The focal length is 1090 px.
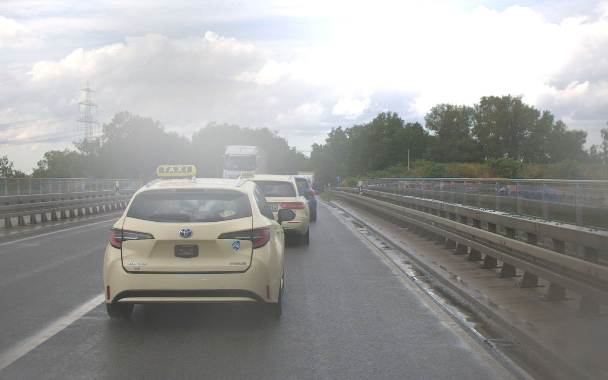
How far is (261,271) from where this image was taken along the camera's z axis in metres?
9.98

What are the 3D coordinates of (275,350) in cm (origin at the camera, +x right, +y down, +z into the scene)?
(-24, 150, 993)

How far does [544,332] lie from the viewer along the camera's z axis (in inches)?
386

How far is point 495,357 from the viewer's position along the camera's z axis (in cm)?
893

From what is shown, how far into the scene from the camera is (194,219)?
10259mm

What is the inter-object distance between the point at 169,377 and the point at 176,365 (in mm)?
436

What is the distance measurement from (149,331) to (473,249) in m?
9.30

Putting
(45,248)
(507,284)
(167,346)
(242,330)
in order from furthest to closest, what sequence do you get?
(45,248), (507,284), (242,330), (167,346)

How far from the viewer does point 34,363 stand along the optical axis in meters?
8.59

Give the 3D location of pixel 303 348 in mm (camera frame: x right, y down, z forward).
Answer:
(15, 1391, 9379)

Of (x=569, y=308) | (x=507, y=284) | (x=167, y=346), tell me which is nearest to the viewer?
(x=167, y=346)

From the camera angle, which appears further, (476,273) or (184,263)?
(476,273)

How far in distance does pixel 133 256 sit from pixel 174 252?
0.39 m

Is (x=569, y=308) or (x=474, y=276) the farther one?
(x=474, y=276)

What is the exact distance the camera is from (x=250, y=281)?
9965mm

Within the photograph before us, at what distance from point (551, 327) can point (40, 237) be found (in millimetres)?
16965

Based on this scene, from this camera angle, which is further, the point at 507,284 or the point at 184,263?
the point at 507,284

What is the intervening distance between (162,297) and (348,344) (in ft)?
5.78

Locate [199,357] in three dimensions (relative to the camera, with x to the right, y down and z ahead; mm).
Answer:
(-836, 1385, 8809)

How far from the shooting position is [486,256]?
55.8 ft

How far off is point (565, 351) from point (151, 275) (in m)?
3.75

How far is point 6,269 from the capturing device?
1651 cm

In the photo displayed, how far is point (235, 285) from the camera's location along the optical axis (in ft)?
32.5
